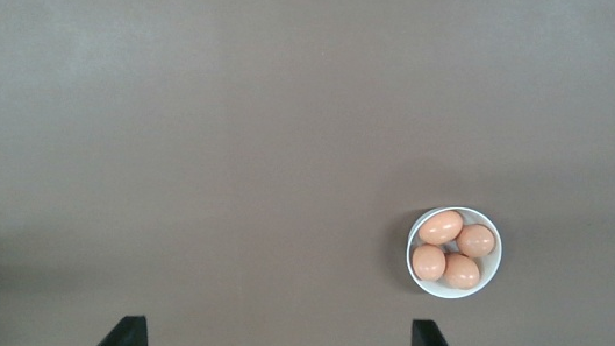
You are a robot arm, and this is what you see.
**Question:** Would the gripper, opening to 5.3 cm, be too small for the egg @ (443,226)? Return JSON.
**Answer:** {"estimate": false}

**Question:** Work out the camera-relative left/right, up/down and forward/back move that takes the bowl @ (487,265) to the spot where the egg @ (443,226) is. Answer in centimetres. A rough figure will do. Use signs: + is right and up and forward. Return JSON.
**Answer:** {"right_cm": -6, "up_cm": 5, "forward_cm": -2}

